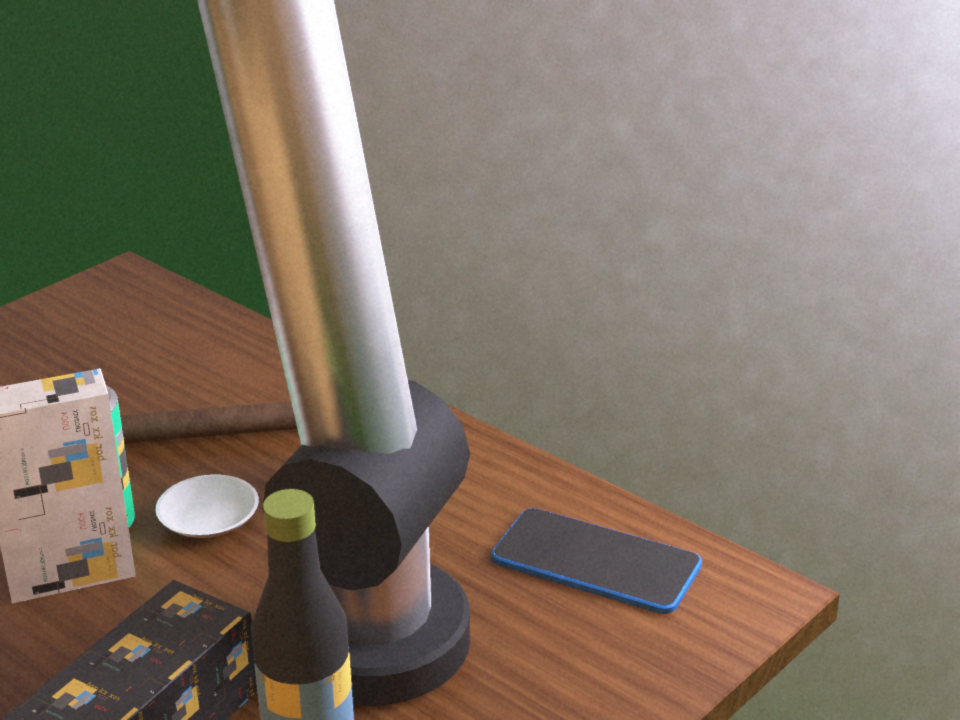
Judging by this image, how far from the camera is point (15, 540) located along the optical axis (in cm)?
123.7

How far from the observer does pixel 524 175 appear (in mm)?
1767

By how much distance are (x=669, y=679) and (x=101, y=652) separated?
401 millimetres

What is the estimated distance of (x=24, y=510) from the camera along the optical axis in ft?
4.025

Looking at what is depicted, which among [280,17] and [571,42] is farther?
[571,42]

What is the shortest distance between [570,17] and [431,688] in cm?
75.1

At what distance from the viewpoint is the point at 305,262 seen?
3.353ft

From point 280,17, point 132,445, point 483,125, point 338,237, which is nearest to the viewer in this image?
point 280,17

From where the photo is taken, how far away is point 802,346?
160.0cm

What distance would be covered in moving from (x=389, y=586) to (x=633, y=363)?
68.3 cm

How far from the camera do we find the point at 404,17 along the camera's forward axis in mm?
1797

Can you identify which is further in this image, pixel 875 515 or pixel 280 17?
pixel 875 515

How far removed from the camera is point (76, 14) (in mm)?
4308

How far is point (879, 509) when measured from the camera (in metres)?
1.616

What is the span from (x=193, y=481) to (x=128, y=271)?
16.83 inches

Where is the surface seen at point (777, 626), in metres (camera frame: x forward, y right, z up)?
(1.232, 0.223, -0.200)

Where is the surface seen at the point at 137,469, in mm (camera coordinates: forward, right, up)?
(1418, -296, -95)
